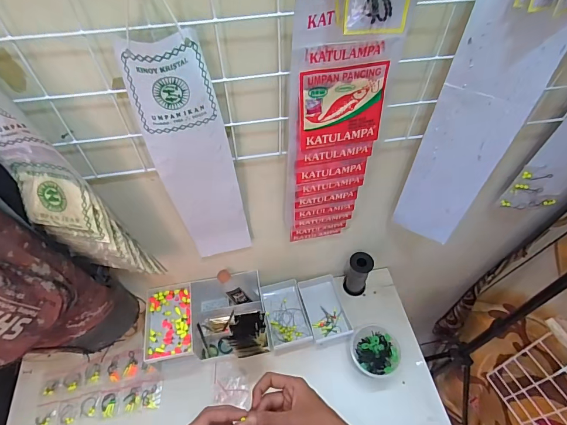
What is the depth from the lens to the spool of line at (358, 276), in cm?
77.1
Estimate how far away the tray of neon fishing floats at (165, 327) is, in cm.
67.9
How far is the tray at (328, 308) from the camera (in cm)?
78.1
